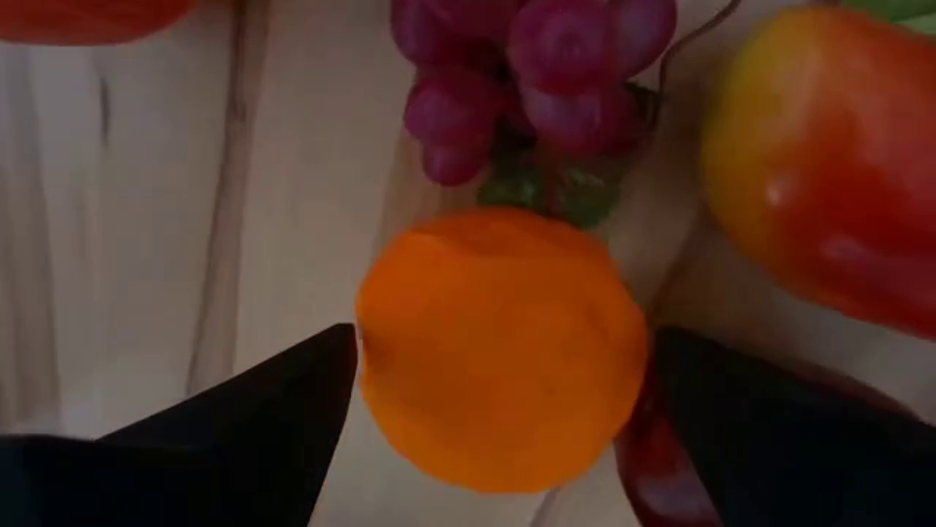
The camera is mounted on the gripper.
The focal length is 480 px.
Operator: Should the arm shift up or down, in the image from its camera, to be aimed at the orange at [502, 319]?
Robot: Up
